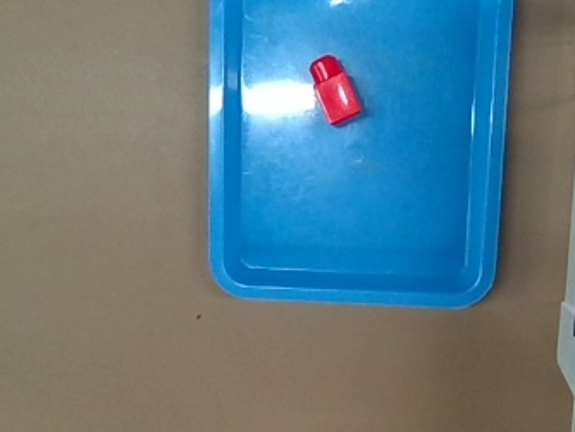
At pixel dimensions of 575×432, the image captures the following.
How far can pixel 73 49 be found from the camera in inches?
25.78

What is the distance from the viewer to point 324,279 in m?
0.63

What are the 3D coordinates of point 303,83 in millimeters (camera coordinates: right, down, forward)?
(16, -121, 626)

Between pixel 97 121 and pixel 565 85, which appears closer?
pixel 565 85

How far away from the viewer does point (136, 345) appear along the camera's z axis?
0.67 metres

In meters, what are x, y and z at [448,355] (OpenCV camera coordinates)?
(0.157, 0.136, 0.631)

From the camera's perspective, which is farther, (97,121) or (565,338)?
(97,121)

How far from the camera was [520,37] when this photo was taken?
0.60m

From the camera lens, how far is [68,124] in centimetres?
66.2

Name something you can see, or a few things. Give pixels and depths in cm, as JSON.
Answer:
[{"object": "blue tray", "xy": [358, 288], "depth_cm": 61.6}]

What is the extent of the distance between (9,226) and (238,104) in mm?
259

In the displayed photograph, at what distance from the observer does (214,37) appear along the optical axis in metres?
0.61

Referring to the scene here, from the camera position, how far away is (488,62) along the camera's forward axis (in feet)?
1.93

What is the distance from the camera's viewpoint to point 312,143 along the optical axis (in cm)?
63.0

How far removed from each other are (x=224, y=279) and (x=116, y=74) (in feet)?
0.71

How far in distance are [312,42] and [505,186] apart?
22.1cm

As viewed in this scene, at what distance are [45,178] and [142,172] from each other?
0.314 feet
